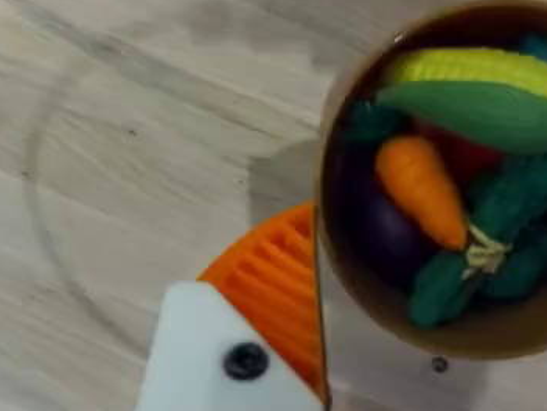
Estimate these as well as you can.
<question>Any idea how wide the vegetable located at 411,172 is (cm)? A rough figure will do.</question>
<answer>approximately 2 cm</answer>
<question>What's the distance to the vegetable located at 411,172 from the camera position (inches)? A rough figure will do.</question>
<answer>approximately 9 in</answer>
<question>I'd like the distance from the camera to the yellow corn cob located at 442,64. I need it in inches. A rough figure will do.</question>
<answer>approximately 8 in</answer>
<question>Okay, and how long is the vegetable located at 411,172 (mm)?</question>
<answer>approximately 51 mm</answer>
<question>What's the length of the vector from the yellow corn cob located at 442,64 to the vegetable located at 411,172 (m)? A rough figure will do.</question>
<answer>approximately 0.04 m</answer>
